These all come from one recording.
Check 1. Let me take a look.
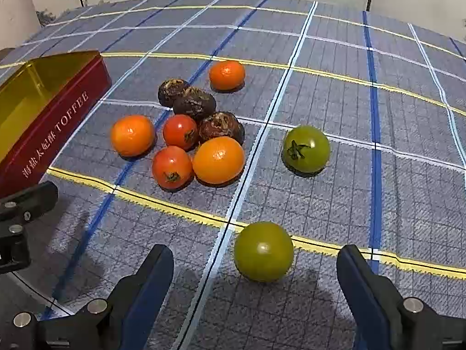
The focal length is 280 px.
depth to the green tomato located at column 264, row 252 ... 15.4 centimeters
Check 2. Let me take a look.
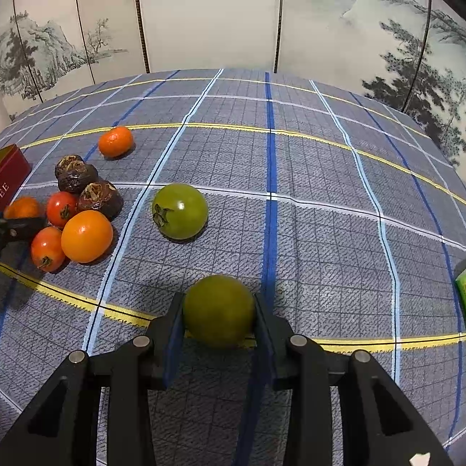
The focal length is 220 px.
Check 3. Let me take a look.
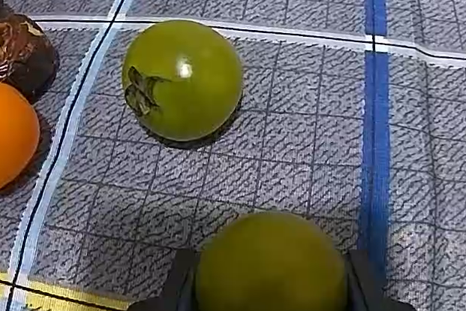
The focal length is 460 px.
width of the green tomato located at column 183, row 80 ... 3.5 centimeters
